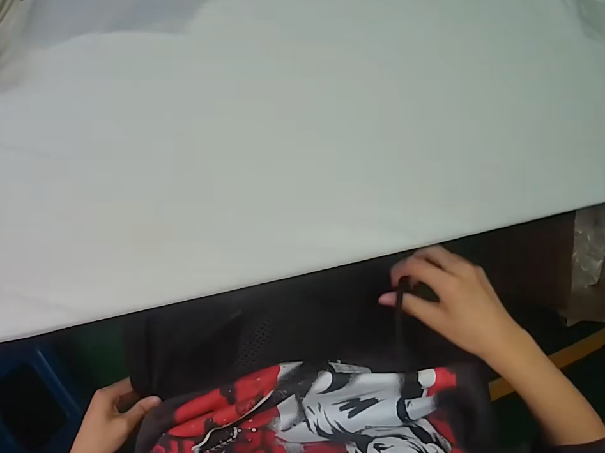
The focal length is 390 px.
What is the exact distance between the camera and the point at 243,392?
31.1cm

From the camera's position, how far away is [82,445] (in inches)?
11.70

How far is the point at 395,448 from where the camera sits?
0.24 m

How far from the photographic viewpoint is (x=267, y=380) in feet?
1.01

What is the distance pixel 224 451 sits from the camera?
0.28 metres

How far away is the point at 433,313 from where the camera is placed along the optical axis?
0.31 m

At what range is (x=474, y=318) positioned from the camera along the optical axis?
29.0cm

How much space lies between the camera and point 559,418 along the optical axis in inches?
9.89

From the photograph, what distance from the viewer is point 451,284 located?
0.30m
